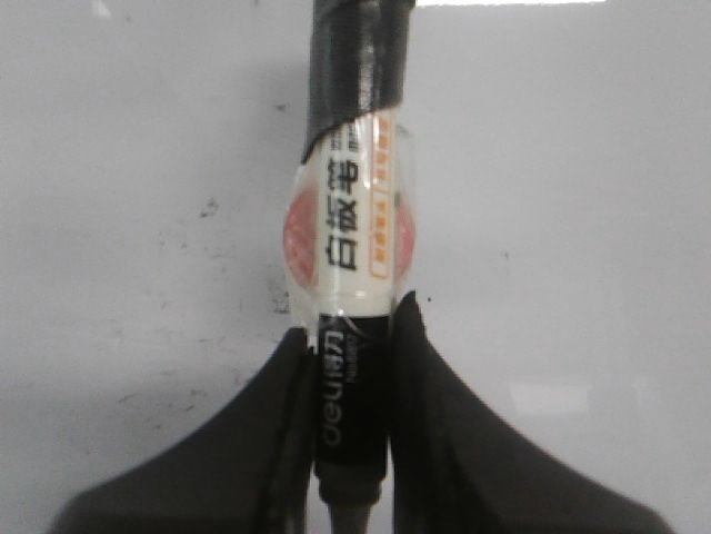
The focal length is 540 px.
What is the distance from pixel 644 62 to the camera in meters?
0.164

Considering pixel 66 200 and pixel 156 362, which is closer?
pixel 66 200

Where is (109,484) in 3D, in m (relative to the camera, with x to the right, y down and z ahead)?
(-0.029, 0.029, 0.065)

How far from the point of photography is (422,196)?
18.0 centimetres

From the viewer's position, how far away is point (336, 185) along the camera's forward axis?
10.9cm

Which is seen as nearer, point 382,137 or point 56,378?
point 382,137

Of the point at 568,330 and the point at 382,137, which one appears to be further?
the point at 568,330

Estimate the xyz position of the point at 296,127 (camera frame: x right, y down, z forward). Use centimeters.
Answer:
(-1.9, -3.6, 17.1)

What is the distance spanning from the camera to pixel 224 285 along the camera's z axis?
7.56 inches

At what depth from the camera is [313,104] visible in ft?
0.368

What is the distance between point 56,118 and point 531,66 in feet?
0.479

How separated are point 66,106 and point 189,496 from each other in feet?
0.481

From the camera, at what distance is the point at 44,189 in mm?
178

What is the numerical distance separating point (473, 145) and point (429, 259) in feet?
0.137

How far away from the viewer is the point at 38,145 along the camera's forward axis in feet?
0.565

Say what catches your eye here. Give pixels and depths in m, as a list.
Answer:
- marker (350,245): 0.109 m

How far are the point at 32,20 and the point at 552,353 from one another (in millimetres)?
202

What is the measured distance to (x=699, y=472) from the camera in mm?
225
